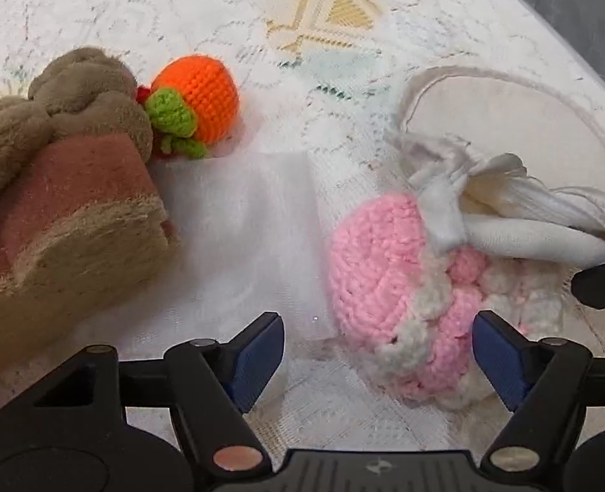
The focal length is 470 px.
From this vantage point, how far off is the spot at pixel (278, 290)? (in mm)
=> Depth: 181 mm.
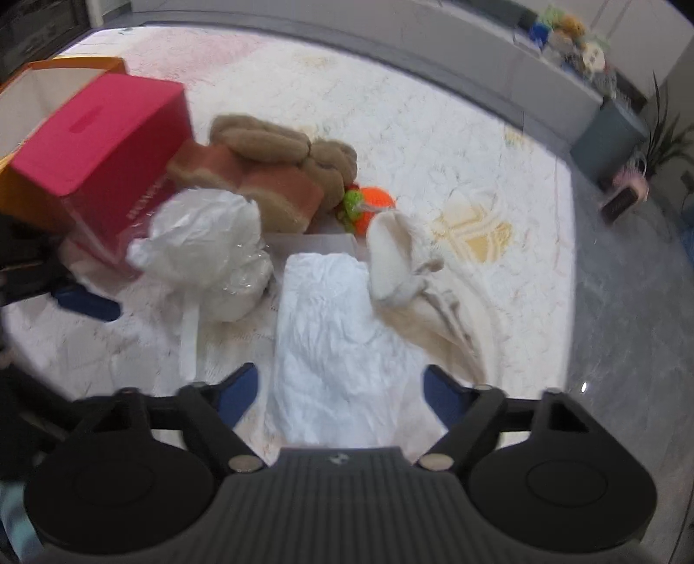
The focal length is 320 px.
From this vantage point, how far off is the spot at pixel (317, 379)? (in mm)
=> Depth: 157 mm.
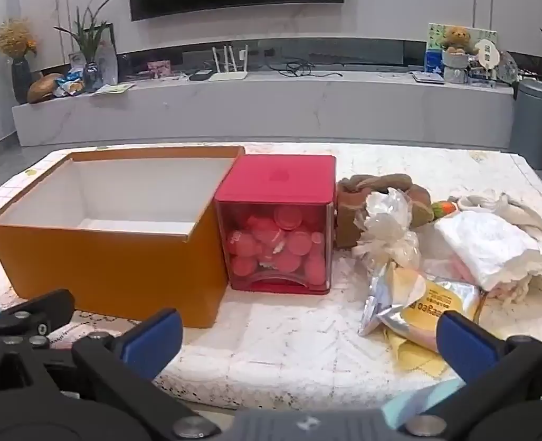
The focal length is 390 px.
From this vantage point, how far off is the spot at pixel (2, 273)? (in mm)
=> Depth: 478 mm.
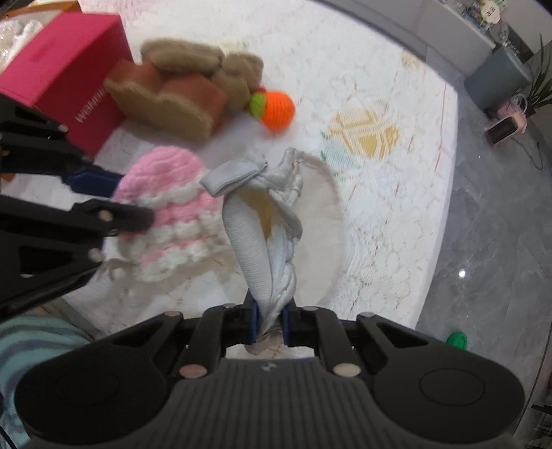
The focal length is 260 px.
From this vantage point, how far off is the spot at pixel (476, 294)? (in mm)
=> Depth: 725 mm.
